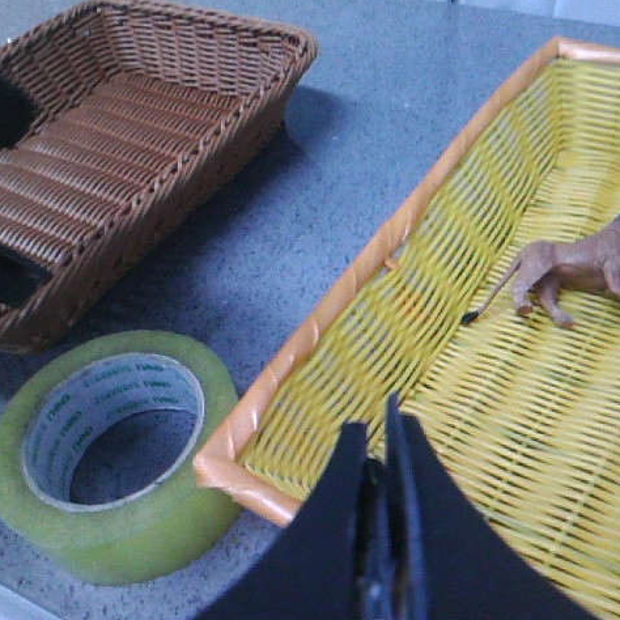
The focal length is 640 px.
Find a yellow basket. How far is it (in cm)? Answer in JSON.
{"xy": [619, 446], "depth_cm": 31.5}
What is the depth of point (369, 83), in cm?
57.7
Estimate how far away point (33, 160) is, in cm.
50.3
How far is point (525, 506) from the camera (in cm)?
29.6
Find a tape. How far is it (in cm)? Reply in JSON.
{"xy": [140, 536], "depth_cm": 26.6}
